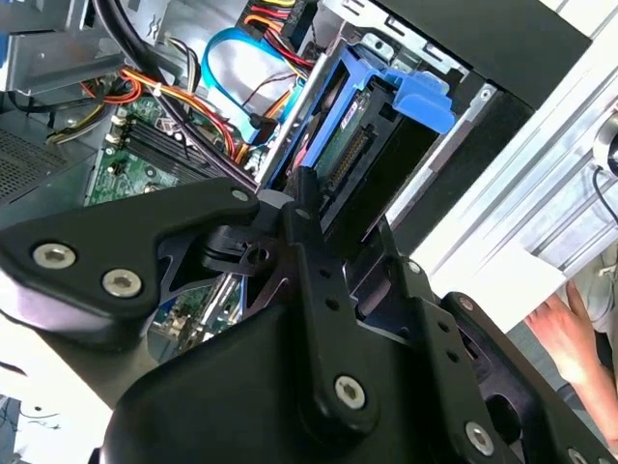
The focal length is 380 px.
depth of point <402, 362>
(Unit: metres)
Depth: 0.085 metres.
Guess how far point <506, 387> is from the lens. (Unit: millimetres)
Roughly 97 millimetres from the viewpoint.
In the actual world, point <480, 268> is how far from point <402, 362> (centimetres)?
It comes to 39.5 centimetres.
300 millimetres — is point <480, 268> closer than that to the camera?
nope
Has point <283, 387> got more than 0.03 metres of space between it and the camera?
yep
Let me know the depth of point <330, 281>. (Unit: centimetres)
Depth: 8.9 centimetres.
